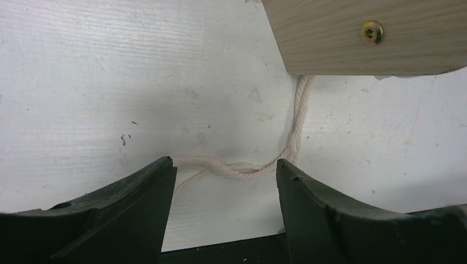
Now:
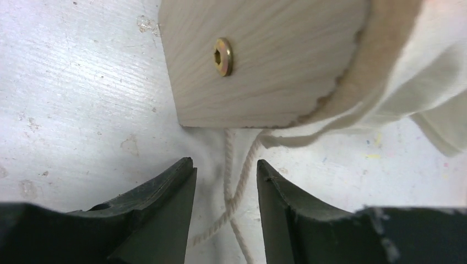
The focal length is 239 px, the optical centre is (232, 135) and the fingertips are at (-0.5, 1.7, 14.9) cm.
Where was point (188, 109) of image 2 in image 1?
[307, 63]
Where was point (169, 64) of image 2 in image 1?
[276, 27]
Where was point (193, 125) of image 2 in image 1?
[311, 73]
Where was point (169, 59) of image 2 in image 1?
[277, 24]
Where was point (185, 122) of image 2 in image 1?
[299, 71]
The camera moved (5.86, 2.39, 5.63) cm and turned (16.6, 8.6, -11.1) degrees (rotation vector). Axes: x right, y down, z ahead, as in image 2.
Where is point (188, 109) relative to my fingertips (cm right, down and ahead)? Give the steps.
Match in image 1: (307, 63)
Lens distortion: small
Without the rotation = (307, 63) rotated by (-16.6, -8.6, 11.1) degrees = (272, 146)
Disparity in x = 272 - 188 = 84 px
Pixels from centre = 272 - 232 = 40 px
Depth = (focal length * move right - pixels from centre * move ahead) / disparity = (239 * 5.86 - 40 * 5.63) / 84 = (1400.54 - 225.2) / 84 = 1175.34 / 84 = 14.0 cm
Right of the camera = (x - centre x) * depth / focal length = (188 - 232) * 14.0 / 239 = -2.6 cm
Down from the camera = (y - centre y) * depth / focal length = (109 - 135) * 14.0 / 239 = -1.5 cm
Offset = (right, down, depth) - fingertips = (-2.6, -1.5, 14.0) - (-0.5, 1.7, 14.9) = (-2.1, -3.2, -0.9) cm
Between the fingers? no
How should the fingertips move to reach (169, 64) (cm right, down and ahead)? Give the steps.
Match in image 1: (276, 27)
Lens distortion: small
Without the rotation = (276, 27) rotated by (-16.6, -8.6, 11.1) degrees = (249, 110)
Disparity in x = 249 - 169 = 80 px
Pixels from centre = 249 - 232 = 17 px
Depth = (focal length * move right - pixels from centre * move ahead) / disparity = (239 * 5.86 - 17 * 5.63) / 80 = (1400.54 - 95.71) / 80 = 1304.83 / 80 = 16.3 cm
Right of the camera = (x - centre x) * depth / focal length = (169 - 232) * 16.3 / 239 = -4.3 cm
Down from the camera = (y - centre y) * depth / focal length = (64 - 135) * 16.3 / 239 = -4.8 cm
Offset = (right, down, depth) - fingertips = (-4.3, -4.8, 16.3) - (-0.5, 1.7, 14.9) = (-3.8, -6.5, 1.4) cm
Between the fingers? no
